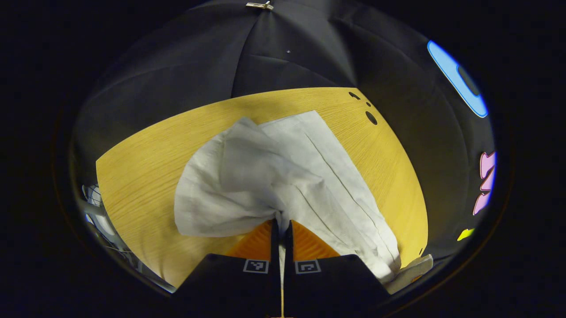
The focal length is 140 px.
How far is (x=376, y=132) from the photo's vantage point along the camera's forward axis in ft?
1.098

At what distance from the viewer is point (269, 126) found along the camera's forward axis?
19.6 cm

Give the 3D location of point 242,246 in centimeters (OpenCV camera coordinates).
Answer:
(-2.8, 6.8, 8.0)

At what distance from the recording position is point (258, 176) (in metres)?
0.149

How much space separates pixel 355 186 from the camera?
0.692 ft

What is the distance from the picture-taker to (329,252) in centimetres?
7.4

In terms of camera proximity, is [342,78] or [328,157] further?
[342,78]

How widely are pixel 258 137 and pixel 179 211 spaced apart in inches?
5.21

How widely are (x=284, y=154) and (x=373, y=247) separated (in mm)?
240

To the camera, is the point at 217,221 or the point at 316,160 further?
the point at 316,160

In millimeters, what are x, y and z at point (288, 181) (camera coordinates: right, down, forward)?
(8, 27, 166)

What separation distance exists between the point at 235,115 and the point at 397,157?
46.3cm

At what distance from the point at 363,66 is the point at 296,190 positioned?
530mm

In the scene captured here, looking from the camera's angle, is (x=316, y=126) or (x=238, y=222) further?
(x=316, y=126)

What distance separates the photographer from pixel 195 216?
111 mm

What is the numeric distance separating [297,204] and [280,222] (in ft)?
0.127

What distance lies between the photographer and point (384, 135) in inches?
13.98

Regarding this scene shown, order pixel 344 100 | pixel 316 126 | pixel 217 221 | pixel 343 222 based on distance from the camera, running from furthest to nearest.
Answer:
pixel 344 100
pixel 316 126
pixel 343 222
pixel 217 221

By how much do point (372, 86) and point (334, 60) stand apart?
17.6 centimetres

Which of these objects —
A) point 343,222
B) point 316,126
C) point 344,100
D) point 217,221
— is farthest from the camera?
point 344,100

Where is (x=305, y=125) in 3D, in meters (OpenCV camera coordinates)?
(0.039, -0.068, 0.226)

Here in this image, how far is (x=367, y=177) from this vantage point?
236 mm

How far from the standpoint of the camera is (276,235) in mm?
101
